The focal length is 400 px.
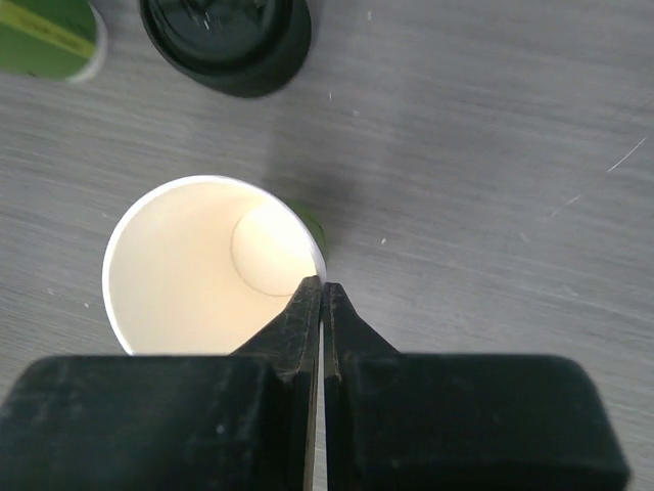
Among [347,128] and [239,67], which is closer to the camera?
[239,67]

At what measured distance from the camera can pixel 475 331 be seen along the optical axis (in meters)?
0.285

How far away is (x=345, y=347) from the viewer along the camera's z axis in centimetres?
8.4

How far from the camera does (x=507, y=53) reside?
257mm

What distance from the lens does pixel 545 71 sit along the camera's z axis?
256 mm

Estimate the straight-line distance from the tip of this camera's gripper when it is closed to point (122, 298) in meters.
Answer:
0.078

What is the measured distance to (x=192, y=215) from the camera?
17.1cm

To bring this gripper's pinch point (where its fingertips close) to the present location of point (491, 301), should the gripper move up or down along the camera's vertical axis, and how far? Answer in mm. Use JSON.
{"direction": "down", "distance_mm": 21}

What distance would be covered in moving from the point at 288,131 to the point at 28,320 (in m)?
0.277

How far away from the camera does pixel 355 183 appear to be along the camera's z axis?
28.3cm

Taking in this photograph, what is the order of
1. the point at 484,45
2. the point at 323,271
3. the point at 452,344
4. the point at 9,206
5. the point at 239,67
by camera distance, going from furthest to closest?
the point at 9,206 → the point at 452,344 → the point at 484,45 → the point at 239,67 → the point at 323,271

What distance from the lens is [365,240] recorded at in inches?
11.33

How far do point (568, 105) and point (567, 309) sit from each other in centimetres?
13.6

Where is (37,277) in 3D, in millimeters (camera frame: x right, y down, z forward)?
(-244, 27, 332)

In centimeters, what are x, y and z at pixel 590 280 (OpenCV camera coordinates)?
(17.7, 2.4, 26.9)

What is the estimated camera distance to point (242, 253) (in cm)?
20.4

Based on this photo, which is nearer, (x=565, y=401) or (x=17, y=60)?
(x=565, y=401)

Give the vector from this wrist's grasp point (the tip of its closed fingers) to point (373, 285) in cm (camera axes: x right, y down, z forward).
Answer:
(3.5, 1.2, 14.2)

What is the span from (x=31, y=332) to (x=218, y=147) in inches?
9.16

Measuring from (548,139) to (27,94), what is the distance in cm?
38.8

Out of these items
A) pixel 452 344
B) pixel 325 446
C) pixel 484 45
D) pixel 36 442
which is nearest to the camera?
pixel 36 442

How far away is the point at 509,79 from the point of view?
10.21 inches

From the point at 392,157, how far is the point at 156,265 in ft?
0.572

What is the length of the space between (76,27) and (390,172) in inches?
9.03

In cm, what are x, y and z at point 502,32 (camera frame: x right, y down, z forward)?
(11.2, -13.7, 25.6)

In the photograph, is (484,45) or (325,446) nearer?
(325,446)

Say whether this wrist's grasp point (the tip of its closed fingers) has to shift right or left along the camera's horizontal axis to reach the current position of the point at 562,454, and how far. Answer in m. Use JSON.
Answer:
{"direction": "right", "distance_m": 0.020}
